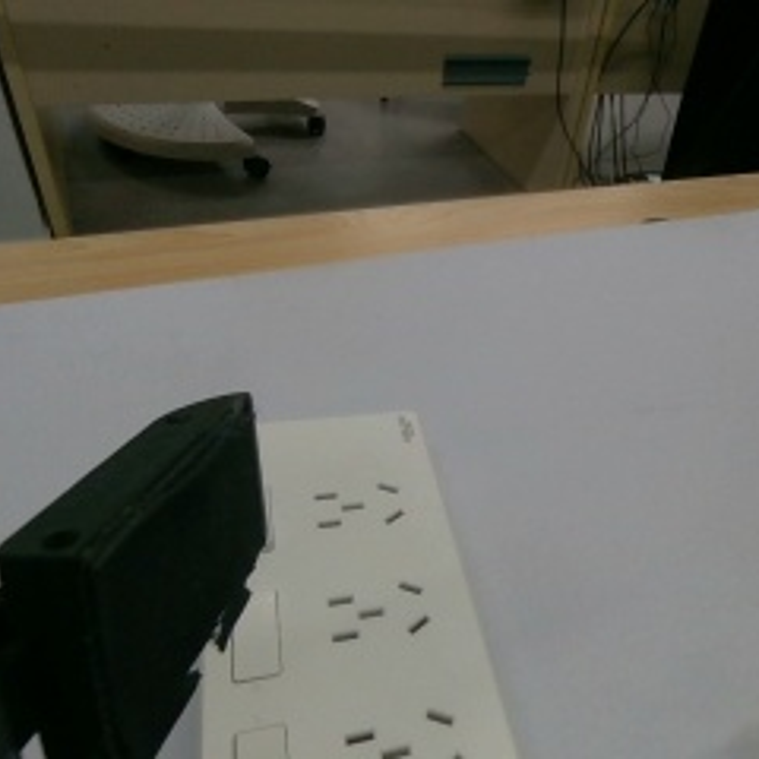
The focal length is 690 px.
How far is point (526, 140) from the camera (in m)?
1.84
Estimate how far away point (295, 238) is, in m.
0.47
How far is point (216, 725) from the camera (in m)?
0.19
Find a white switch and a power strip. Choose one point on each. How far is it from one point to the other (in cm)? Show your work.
White switch: at (260, 624), depth ≈ 21.1 cm
Power strip: at (352, 675), depth ≈ 20.4 cm
Gap in the image plane ≈ 3.2 cm
Depth gap = 21.1 − 20.4 = 0.7 cm
Distance = √(gap in the image plane² + depth gap²) = √(3.2² + 0.7²) = 3.3 cm
